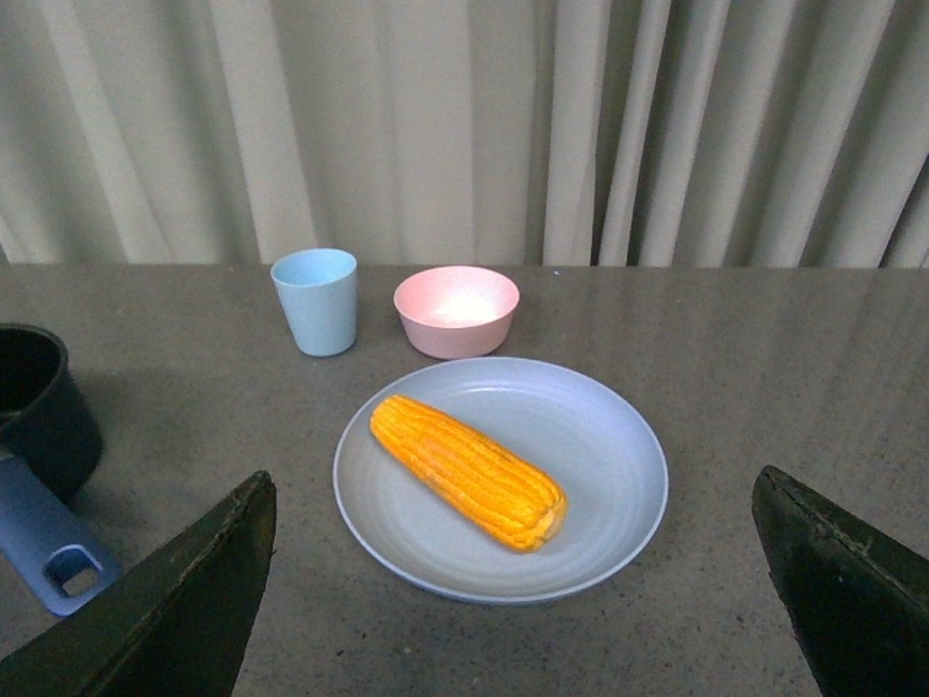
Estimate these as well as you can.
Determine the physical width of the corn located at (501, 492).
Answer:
My estimate is 5 cm.
